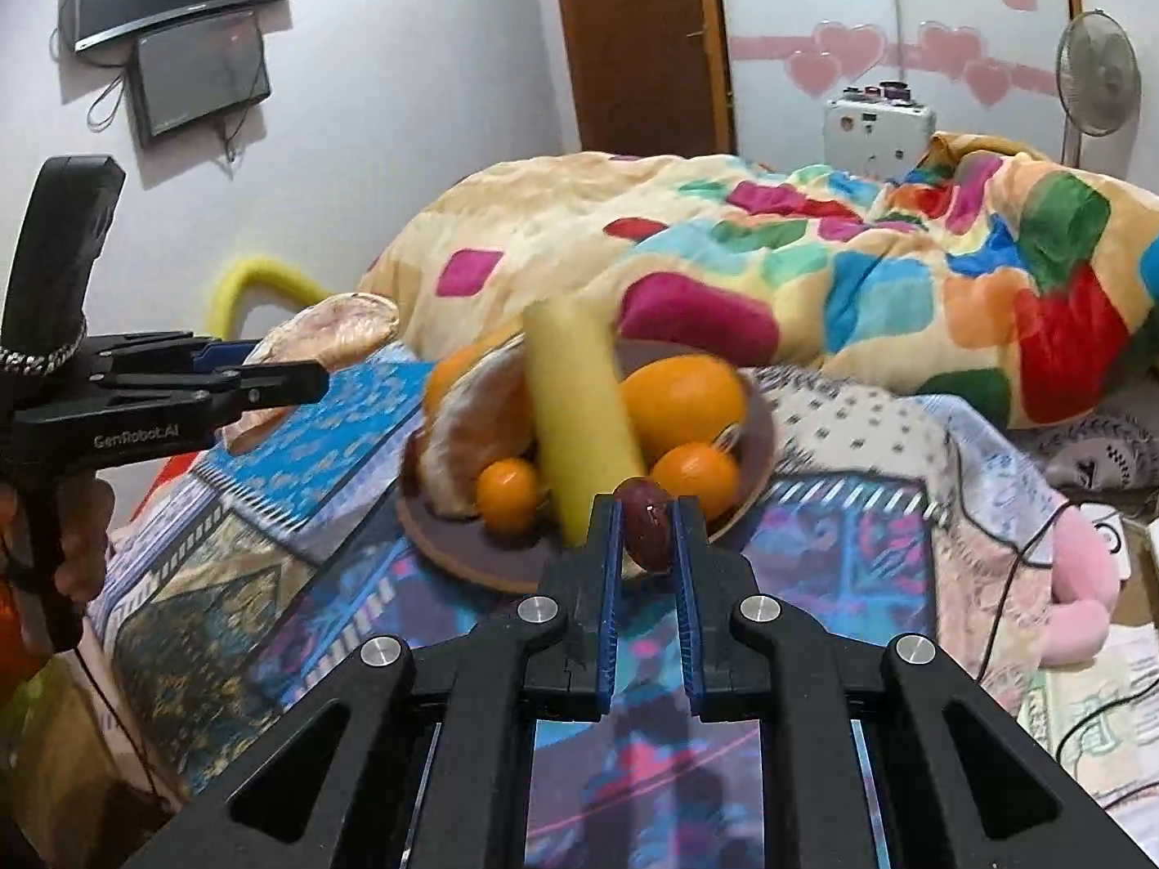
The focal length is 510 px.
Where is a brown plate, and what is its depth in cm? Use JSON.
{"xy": [458, 552], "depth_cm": 20.2}
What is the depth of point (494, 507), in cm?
20.6
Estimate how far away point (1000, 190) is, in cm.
52.7
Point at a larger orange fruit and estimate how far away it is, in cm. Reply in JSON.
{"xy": [683, 394], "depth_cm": 22.2}
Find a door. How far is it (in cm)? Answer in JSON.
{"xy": [638, 4], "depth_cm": 205.9}
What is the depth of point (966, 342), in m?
0.406
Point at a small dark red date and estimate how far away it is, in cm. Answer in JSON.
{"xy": [651, 523], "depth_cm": 11.7}
